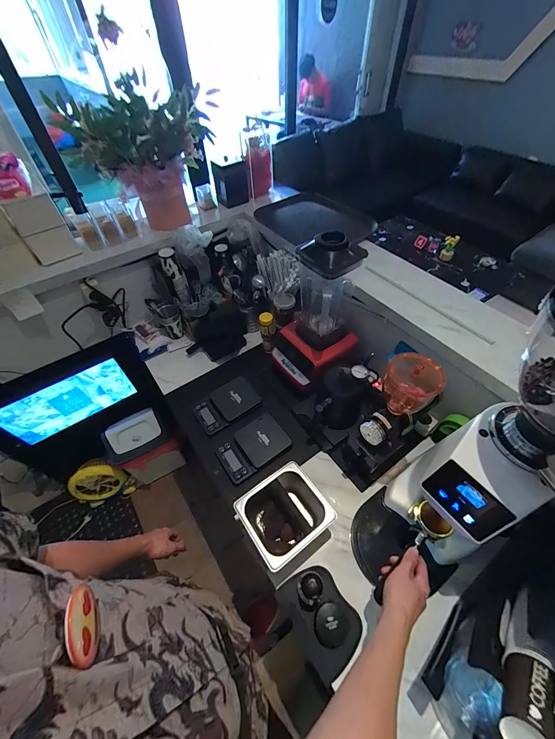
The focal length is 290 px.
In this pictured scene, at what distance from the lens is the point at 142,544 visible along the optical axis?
60.6 centimetres

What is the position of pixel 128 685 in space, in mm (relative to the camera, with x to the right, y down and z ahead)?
(-124, 264, 244)

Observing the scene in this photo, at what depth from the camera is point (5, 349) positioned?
0.933 metres

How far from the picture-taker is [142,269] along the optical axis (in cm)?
100.4

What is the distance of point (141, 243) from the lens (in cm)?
96.7

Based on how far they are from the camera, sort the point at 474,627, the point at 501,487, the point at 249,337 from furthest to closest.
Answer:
1. the point at 249,337
2. the point at 474,627
3. the point at 501,487

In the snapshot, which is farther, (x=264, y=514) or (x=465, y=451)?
(x=264, y=514)

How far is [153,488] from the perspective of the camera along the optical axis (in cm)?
151.0

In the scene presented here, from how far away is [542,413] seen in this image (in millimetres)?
423

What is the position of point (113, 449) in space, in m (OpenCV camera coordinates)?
(-0.701, 0.346, 1.255)

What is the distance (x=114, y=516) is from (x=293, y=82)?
2.997m

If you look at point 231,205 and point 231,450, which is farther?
point 231,205

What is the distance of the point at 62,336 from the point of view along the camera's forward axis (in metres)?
0.989

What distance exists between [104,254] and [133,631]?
1011 mm

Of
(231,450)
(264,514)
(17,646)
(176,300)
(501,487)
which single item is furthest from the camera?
(176,300)

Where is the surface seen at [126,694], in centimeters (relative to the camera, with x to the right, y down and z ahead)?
(-12.3, 26.5, 23.9)

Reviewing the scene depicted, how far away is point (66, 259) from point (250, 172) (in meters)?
0.684

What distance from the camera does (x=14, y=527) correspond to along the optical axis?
0.345 meters

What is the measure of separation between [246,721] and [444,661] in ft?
1.108

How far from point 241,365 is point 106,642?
78.5 cm

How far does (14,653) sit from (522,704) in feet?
1.751

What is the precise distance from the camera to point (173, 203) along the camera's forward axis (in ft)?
3.239

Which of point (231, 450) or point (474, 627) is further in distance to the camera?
point (231, 450)
